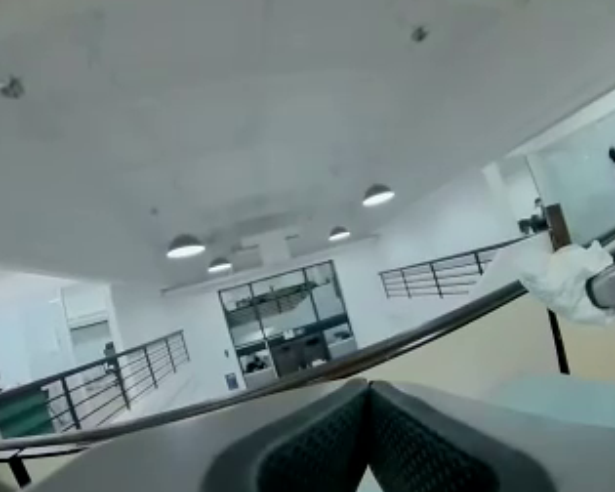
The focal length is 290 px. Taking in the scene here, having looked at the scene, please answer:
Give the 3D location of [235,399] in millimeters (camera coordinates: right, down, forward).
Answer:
(-205, 414, 759)

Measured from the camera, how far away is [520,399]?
65.6 centimetres

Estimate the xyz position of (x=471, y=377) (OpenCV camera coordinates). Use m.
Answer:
(0.502, 0.426, 0.792)

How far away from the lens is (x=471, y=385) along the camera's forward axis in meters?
0.789

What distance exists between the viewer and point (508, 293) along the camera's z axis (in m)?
0.864

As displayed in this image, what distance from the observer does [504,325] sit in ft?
2.734

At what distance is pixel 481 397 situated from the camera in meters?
0.767

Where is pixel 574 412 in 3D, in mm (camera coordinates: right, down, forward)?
(627, 424, 480)

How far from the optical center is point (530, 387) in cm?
68.7

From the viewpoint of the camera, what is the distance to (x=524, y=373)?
793 mm

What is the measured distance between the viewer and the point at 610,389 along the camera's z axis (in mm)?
469

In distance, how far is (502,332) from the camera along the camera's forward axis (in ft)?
2.716
